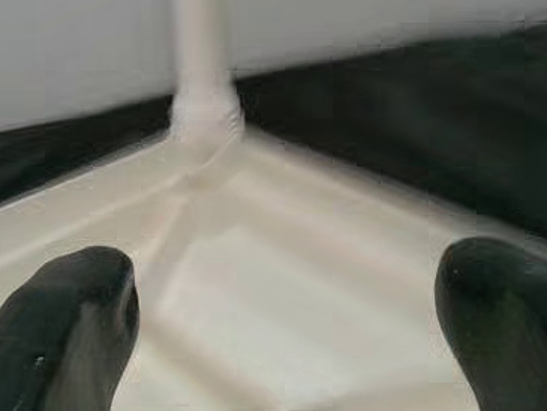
Work out whether the spot at <310, 275> or the spot at <480, 291> is the more distant one. Answer in a sentence.
That would be the spot at <310, 275>.

What's the depth of the spot at <346, 284> in this frame? Tell me briefly.
13 in or so.

closer to camera: the spot at <254, 270> or the spot at <493, 326>? Tell me briefly.
Going with the spot at <493, 326>.

Is the spot at <313, 291> less than 20 in from the camera?
Yes

If I'm looking through this camera, how far away is the spot at <319, 212>? Answer in a sentence.
It's about 15 in away.

